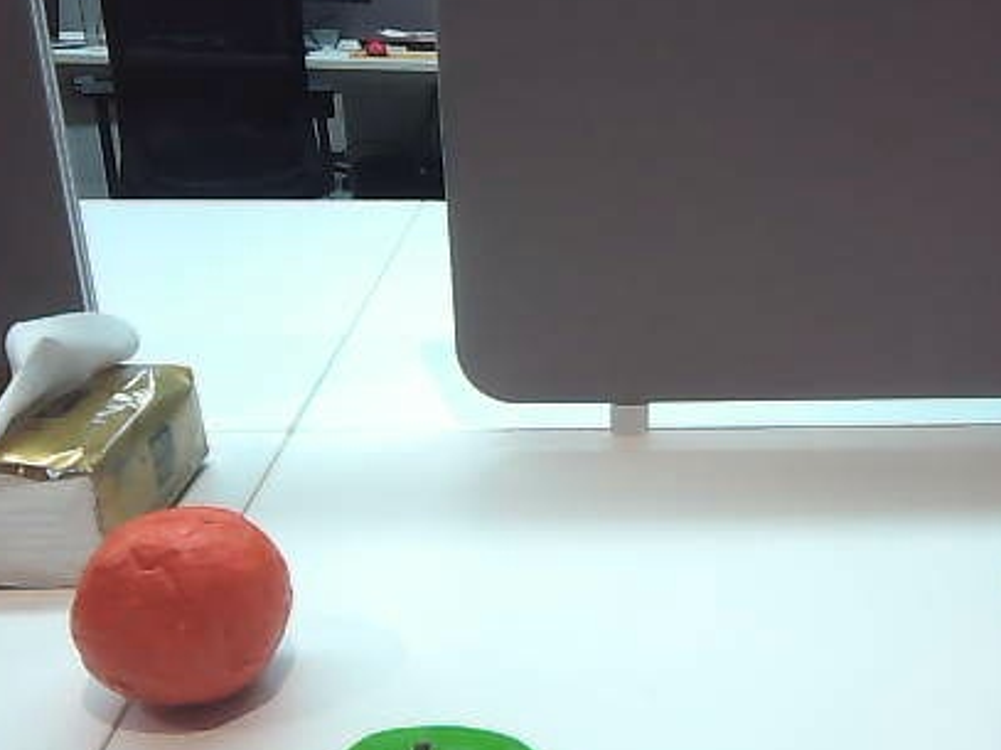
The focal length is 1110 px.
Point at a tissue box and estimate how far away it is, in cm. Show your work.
Location: (11, 517)
Edges: (24, 416), (44, 587)
Size in the image = √((44 − 24)² + (587 − 416)²) = 172 px
True size ≈ 7.9 cm
Depth = focal length × true size / size in the image = 1110 × 7.9 / 172 = 51.0 cm
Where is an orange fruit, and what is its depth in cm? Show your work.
Location: (185, 593)
Edges: (182, 507), (182, 704)
Size in the image = 704 − 507 = 197 px
True size ≈ 6.9 cm
Depth = focal length × true size / size in the image = 1110 × 6.9 / 197 = 38.9 cm
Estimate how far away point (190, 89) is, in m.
2.796
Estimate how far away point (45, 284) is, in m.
0.606
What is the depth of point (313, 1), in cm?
376.6
